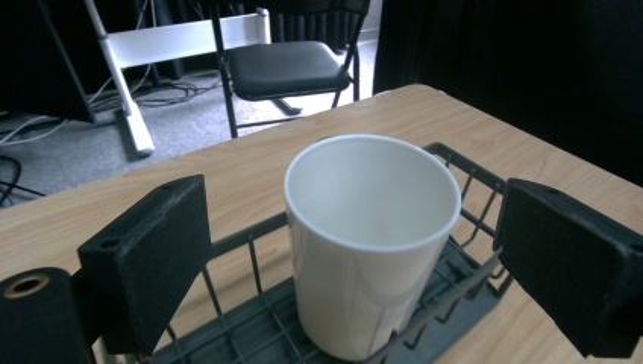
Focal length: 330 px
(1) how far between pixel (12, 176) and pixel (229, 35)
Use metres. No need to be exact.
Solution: 1.1 meters
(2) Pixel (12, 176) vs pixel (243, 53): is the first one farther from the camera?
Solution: yes
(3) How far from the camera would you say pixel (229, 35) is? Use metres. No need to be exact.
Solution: 1.7 meters
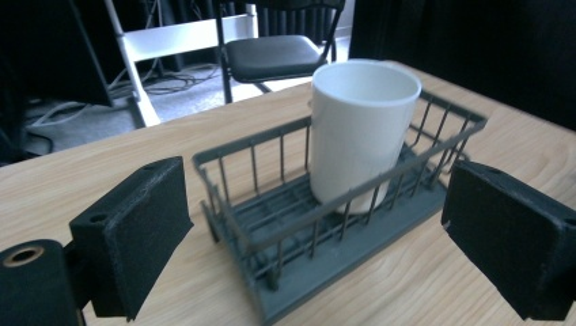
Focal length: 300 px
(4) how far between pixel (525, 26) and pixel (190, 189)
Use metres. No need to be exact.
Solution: 1.4 meters
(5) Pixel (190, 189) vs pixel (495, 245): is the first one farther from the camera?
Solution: yes
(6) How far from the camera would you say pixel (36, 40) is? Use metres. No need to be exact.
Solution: 1.4 meters
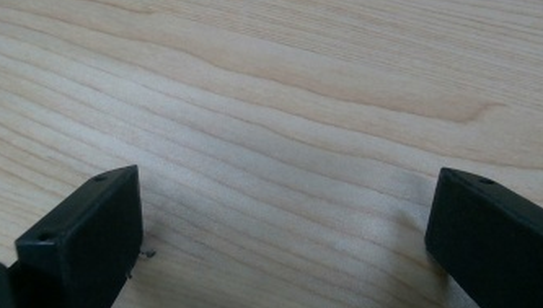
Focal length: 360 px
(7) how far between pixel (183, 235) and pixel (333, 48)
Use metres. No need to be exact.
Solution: 0.1 meters
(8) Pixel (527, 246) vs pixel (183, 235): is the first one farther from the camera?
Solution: no
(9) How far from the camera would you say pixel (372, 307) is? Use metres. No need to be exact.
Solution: 0.1 meters
